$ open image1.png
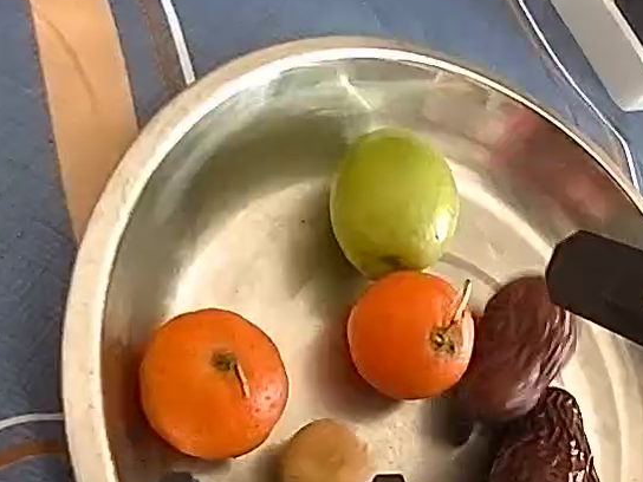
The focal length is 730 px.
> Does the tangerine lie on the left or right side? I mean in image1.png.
left
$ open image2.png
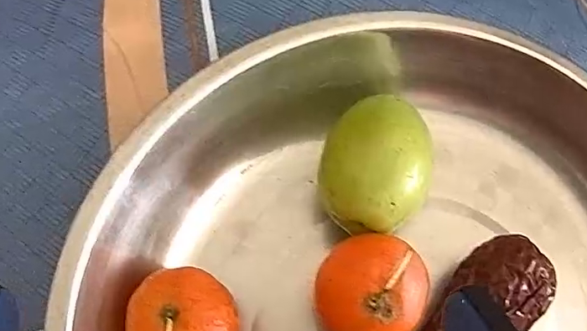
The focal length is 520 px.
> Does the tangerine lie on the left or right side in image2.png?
left
